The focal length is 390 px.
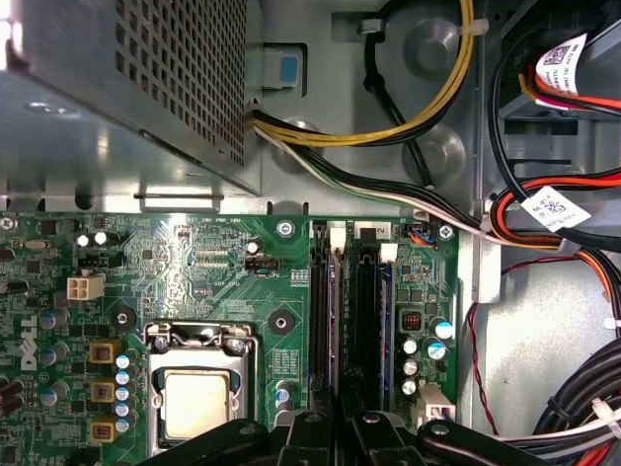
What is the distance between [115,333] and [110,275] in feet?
0.09

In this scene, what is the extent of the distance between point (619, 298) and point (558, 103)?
2.96 inches

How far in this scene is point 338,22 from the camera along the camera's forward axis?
0.19 meters

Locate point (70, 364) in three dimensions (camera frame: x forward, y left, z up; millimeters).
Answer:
(183, 114, -63)

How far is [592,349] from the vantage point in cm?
18.9

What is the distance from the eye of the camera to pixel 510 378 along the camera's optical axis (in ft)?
0.62

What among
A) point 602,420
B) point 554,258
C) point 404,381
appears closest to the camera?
point 602,420

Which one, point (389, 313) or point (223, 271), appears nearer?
point (389, 313)

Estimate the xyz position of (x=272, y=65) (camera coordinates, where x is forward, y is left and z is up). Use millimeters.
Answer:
(191, 18, 82)

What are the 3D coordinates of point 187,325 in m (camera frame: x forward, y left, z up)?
(0.180, 0.057, -0.043)

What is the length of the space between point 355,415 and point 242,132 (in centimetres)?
10.6

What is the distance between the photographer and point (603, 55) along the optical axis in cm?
11.6

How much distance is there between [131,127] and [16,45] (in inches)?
0.99

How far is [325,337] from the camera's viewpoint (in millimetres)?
160

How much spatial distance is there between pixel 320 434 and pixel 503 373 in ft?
0.44

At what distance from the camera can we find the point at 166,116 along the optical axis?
7.8 cm

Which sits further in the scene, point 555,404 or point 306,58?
point 306,58

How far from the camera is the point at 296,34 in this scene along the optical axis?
191 mm

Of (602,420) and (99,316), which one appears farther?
(99,316)

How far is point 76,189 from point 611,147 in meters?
0.24

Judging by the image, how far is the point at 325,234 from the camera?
0.17 m

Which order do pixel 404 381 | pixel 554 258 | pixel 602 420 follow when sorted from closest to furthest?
pixel 602 420 → pixel 404 381 → pixel 554 258

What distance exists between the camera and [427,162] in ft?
0.61
